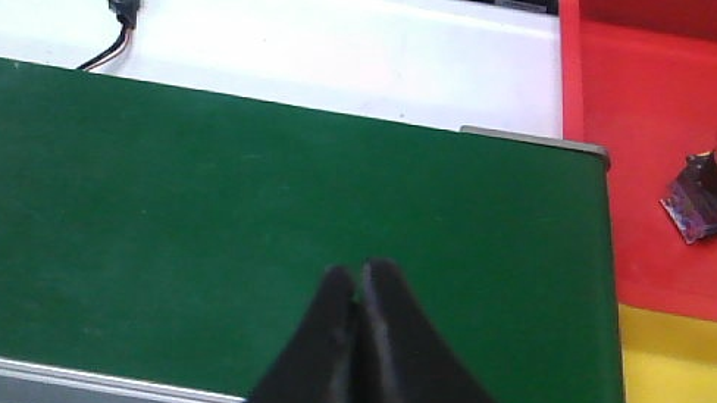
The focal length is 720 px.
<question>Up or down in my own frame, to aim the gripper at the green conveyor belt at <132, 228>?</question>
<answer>down</answer>
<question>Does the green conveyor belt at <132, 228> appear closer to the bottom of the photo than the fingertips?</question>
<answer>No.</answer>
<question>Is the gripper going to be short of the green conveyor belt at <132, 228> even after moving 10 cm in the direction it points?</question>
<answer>Yes.</answer>
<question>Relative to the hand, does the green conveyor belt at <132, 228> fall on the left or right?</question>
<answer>left</answer>
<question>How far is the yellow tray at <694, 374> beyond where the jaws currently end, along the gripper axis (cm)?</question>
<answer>21.2</answer>
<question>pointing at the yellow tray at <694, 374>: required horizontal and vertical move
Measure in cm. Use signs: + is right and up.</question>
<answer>+17.1, -18.4</answer>
